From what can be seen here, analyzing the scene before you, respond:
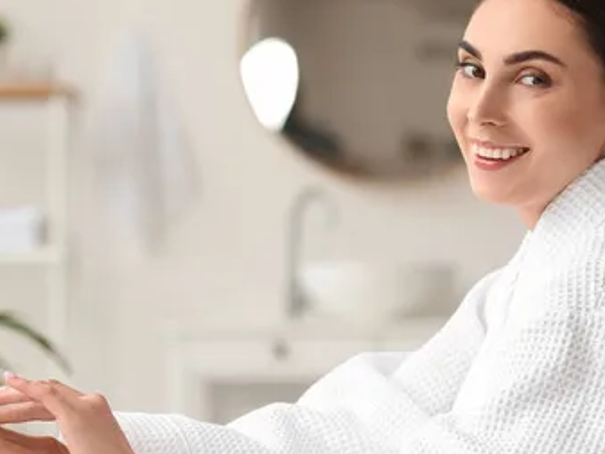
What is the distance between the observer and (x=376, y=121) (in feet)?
14.6

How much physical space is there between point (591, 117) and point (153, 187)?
3273 mm

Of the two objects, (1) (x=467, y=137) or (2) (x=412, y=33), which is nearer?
(1) (x=467, y=137)

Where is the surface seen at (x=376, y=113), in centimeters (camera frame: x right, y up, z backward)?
(20, 31, -444)

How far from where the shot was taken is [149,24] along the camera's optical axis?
182 inches

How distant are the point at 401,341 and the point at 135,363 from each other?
0.91 metres

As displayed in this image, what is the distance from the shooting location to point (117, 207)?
4.58 metres

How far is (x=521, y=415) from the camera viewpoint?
1.16 metres

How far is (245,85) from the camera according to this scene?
4.53m

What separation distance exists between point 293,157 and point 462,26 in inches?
23.5

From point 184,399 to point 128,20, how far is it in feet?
3.92

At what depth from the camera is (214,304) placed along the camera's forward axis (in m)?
4.55

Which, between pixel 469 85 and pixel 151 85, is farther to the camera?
pixel 151 85

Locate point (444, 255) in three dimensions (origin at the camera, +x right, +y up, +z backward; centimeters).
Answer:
(40, -8, -446)

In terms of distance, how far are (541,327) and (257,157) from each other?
11.0ft

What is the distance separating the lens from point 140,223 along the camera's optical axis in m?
4.57

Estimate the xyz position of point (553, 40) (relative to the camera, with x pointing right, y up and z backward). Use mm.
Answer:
(212, 157, -1344)

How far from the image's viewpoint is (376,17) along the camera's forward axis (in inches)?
176

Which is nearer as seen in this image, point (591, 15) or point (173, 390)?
point (591, 15)

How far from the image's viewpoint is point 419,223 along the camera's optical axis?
4.47 meters

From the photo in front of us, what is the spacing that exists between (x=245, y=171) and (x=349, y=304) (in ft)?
2.15
